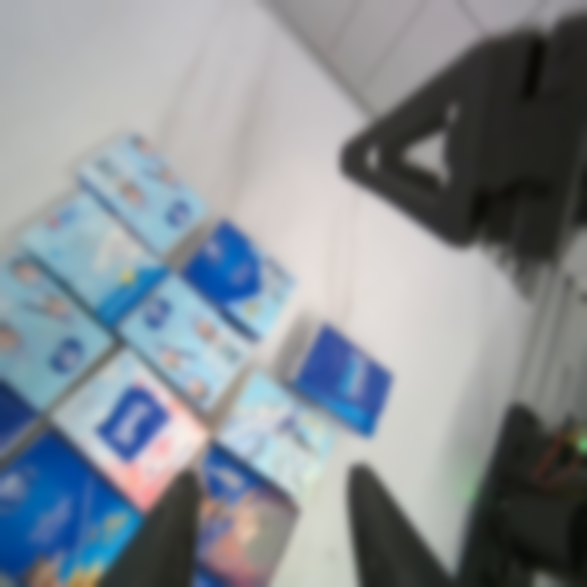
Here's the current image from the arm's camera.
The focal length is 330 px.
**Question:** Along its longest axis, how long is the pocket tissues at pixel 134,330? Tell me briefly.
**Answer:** Roughly 6.9 centimetres.

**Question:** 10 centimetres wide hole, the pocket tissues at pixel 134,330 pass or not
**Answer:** yes

